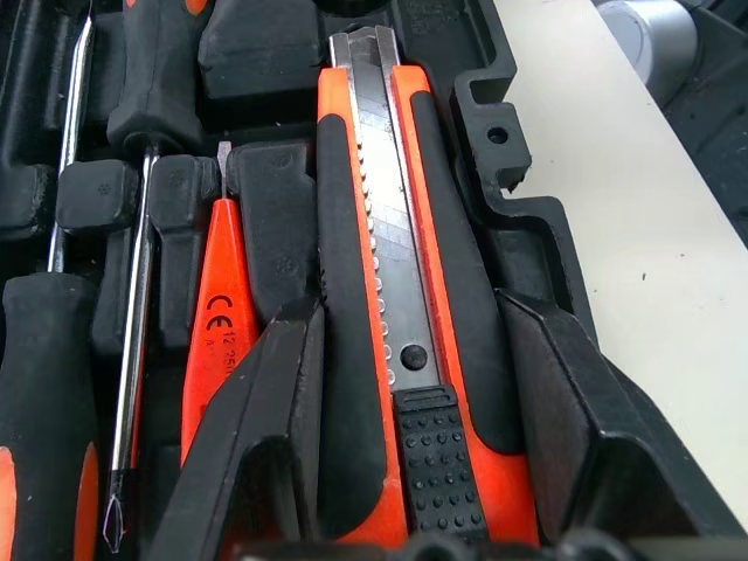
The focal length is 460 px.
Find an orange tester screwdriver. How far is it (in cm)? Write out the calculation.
Location: (224, 332)
Edges: (198, 302), (252, 310)
Span in pixels = √((252 − 198)² + (310 − 302)²) = 55 px
True span ≈ 1.2 cm
Distance from the camera = focal length × true span ÷ span in pixels = 460 × 1.2 ÷ 55 = 10.0 cm
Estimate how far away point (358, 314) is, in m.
0.09
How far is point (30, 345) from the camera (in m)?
0.10
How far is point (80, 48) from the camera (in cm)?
13.6
